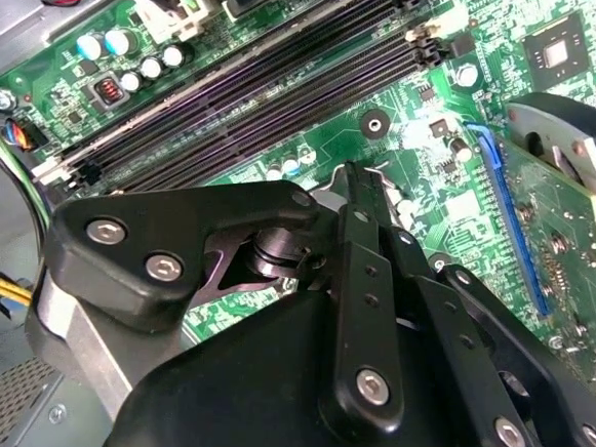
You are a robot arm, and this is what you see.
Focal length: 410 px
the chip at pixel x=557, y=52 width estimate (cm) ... 2.1
